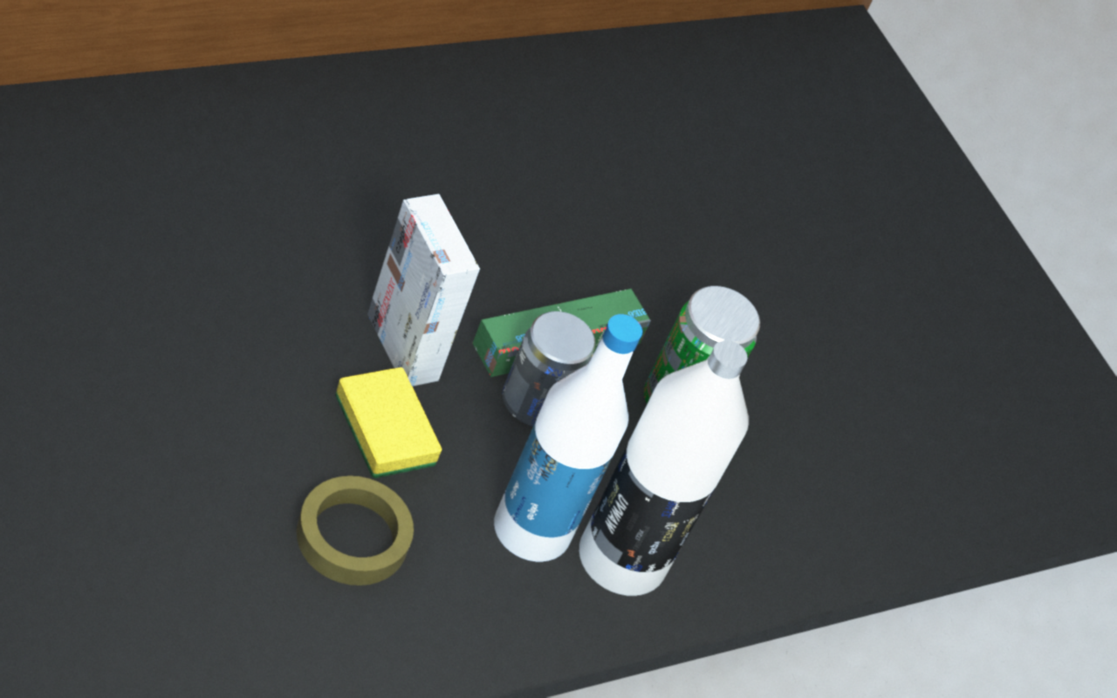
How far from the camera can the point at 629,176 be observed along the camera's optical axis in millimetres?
2328

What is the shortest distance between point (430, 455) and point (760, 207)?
0.58m

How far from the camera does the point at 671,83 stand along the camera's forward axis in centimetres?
244.9

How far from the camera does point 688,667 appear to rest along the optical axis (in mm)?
2803

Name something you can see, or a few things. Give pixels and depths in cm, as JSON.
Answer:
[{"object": "bottle", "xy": [667, 473], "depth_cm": 182.3}]

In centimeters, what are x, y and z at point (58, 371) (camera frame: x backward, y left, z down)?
(-194.7, 46.8, 2.1)

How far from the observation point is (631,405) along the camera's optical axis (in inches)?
83.23

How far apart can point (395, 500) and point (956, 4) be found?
233.2cm

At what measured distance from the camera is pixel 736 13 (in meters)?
2.56

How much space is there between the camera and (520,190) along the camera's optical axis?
89.25 inches

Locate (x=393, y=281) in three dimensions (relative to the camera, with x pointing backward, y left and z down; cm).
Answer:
(-202.4, 16.1, -6.6)

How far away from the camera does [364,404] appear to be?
1.99m

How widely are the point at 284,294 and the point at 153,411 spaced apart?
0.20m

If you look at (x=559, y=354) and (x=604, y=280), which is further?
(x=604, y=280)

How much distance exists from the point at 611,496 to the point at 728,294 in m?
0.27

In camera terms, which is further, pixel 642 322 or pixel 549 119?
pixel 549 119

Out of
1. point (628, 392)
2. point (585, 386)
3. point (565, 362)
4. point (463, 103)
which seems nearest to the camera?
point (585, 386)

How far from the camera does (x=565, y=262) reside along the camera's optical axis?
7.272 ft
